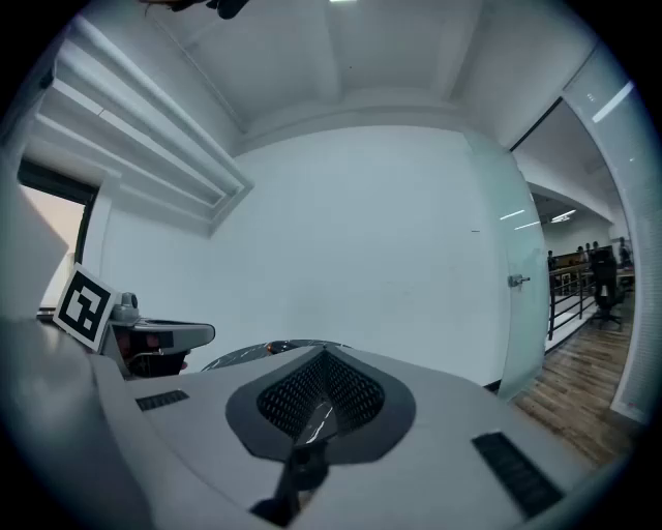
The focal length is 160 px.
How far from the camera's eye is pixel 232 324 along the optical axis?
1137 mm

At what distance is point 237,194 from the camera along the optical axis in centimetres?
128.2

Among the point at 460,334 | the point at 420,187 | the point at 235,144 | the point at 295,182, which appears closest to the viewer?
the point at 460,334

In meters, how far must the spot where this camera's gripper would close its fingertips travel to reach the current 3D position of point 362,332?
1.00

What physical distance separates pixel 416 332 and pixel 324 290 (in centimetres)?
71.0

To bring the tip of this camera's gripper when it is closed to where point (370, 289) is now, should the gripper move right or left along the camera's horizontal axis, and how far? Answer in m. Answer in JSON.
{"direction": "right", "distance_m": 0.285}

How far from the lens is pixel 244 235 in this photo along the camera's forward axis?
4.018ft

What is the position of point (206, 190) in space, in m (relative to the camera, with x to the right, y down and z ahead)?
(-1.130, -0.703, 1.120)

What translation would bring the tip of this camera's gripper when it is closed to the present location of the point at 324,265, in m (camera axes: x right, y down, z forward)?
(-0.033, -0.068, 0.989)

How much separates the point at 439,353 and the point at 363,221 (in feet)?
3.65

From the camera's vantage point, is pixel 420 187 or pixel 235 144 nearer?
pixel 420 187

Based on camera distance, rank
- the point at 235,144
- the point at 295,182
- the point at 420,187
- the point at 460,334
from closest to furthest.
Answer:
1. the point at 460,334
2. the point at 420,187
3. the point at 295,182
4. the point at 235,144

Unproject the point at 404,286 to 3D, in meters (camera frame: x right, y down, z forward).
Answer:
(0.511, 0.127, 0.996)

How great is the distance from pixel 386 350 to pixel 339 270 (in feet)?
2.12

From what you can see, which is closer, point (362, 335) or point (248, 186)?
point (362, 335)

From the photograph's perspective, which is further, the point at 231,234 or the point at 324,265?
the point at 231,234

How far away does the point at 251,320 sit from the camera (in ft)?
3.66

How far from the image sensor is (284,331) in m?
1.07

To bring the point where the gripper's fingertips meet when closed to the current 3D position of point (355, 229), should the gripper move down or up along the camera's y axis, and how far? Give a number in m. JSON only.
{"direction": "up", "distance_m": 0.328}

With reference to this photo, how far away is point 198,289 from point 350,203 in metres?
1.55

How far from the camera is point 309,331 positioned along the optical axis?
1.05m

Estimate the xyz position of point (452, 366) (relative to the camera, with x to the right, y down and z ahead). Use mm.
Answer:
(918, 744, 868)

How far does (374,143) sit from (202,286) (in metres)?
2.04

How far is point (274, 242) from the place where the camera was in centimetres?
117.1

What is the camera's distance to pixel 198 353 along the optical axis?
112.3 centimetres

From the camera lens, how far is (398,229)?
1039 millimetres

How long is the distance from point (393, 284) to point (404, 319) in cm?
25.5
